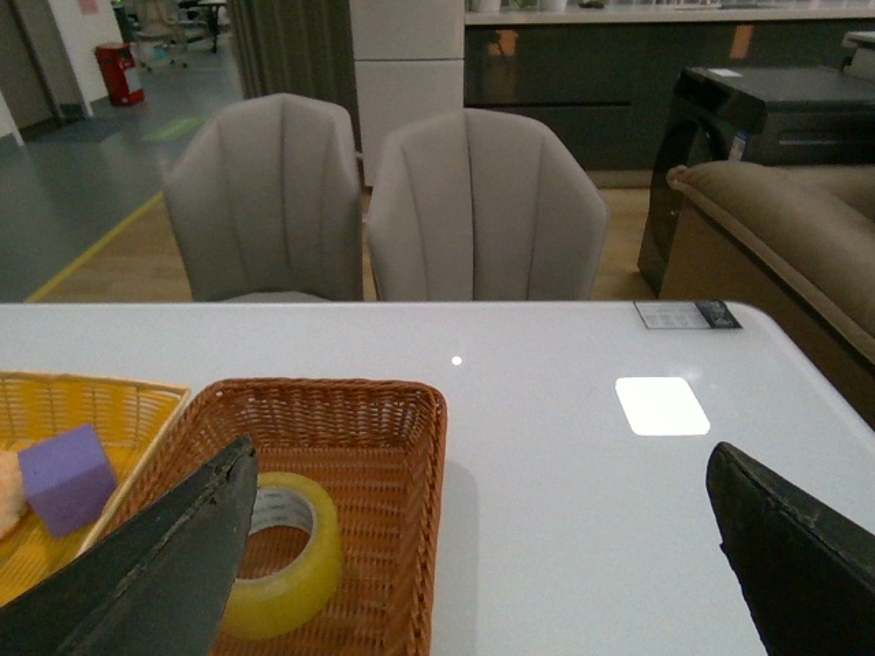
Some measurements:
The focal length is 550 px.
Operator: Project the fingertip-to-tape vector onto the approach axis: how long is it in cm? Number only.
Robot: 14.4
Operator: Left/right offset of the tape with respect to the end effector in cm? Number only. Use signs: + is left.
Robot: 12.1
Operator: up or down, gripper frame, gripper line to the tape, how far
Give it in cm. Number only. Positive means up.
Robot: -26.7
